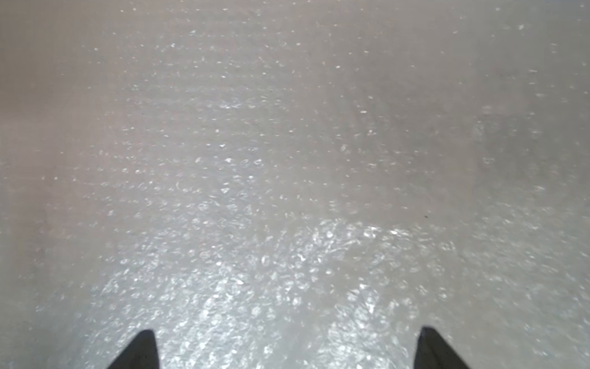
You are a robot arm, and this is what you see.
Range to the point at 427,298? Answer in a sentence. I'd estimate 22.8 centimetres.
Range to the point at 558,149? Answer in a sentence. I'd estimate 22.4 centimetres.
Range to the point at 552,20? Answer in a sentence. I'd estimate 23.0 centimetres.
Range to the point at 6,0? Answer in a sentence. I'd estimate 29.4 centimetres.
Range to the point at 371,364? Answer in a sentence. I'd estimate 23.0 centimetres.
